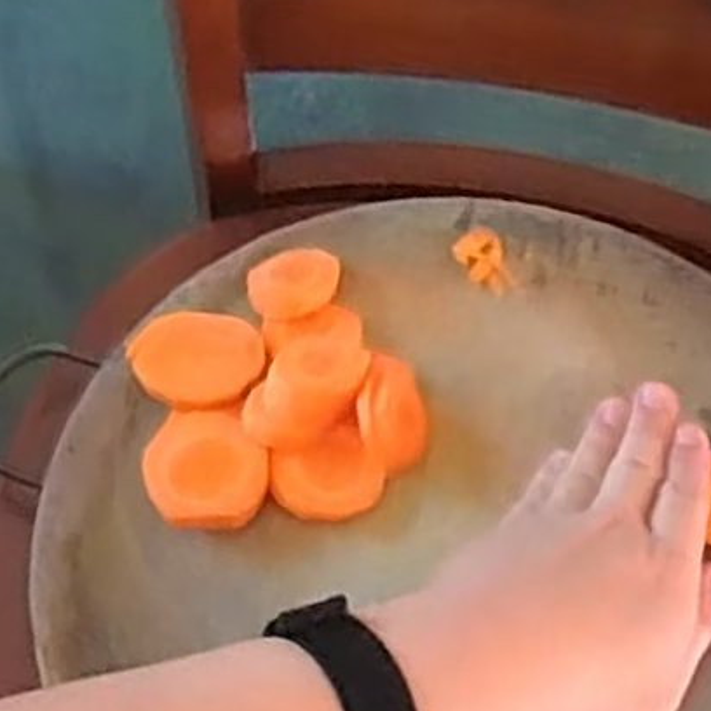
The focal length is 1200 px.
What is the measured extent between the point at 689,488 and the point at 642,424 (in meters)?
0.035

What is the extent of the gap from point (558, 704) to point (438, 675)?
0.136 ft

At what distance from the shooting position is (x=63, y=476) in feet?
1.644

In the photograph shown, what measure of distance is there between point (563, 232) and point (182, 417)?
0.206m

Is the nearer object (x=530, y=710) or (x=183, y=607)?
(x=530, y=710)

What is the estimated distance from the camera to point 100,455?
1.661ft

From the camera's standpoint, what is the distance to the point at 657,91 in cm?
57.2

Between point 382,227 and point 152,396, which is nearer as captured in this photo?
point 152,396

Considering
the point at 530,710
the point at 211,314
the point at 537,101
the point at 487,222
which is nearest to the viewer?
the point at 530,710

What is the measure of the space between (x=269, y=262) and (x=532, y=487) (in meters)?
0.161

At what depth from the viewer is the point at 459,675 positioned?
0.356 m

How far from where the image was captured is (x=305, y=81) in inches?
51.14

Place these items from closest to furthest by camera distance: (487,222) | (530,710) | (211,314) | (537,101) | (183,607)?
(530,710)
(183,607)
(211,314)
(487,222)
(537,101)

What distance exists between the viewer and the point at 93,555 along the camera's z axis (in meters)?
0.480

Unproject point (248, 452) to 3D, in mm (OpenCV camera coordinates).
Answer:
(-44, 40, 489)

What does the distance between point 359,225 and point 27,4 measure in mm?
1285

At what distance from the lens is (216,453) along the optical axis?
48.6 cm

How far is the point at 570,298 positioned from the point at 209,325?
0.543 feet

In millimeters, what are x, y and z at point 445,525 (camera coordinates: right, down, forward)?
(37, 70, 492)

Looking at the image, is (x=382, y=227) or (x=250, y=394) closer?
(x=250, y=394)

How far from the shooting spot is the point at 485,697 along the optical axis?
357mm

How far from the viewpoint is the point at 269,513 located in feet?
1.596

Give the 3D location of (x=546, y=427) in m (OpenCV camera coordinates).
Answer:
(0.082, 0.031, 0.518)
